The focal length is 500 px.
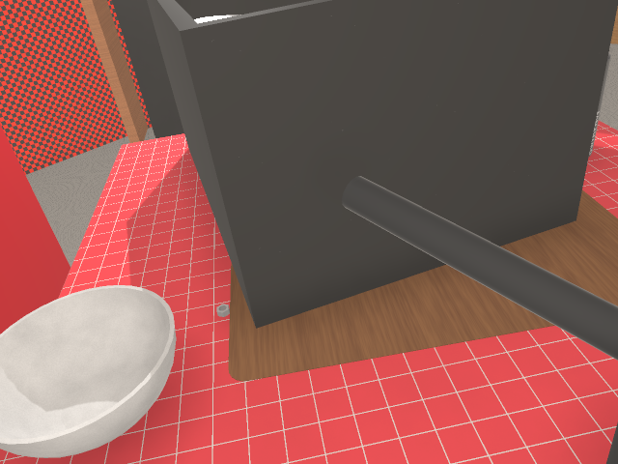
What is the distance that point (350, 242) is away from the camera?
1.238 ft

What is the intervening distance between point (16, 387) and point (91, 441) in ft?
0.316

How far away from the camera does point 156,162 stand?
2.245ft

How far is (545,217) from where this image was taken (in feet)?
1.428

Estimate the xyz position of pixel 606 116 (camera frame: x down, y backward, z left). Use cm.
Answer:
(-54.2, -235.6, -139.9)

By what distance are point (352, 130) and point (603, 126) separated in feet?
1.397

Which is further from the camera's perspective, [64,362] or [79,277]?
[79,277]

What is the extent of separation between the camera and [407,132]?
347 millimetres

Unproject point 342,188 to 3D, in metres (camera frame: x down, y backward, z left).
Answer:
(-0.031, -0.351, -0.023)

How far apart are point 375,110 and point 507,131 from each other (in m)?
0.114

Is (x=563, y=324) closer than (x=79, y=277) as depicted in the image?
Yes

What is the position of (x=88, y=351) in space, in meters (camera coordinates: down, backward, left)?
(0.089, -0.374, 0.164)

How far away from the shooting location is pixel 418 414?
1.010 feet

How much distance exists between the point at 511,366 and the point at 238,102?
0.792ft

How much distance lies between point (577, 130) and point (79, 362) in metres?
0.422

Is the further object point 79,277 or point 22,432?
point 79,277

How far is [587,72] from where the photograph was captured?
1.223 ft

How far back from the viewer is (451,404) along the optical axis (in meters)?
0.311

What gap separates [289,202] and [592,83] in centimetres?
24.8

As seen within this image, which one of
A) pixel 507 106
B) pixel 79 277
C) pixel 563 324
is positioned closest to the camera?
pixel 563 324

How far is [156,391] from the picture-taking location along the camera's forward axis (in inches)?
12.00

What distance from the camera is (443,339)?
0.355m

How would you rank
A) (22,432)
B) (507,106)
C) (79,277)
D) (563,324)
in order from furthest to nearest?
1. (79,277)
2. (507,106)
3. (22,432)
4. (563,324)
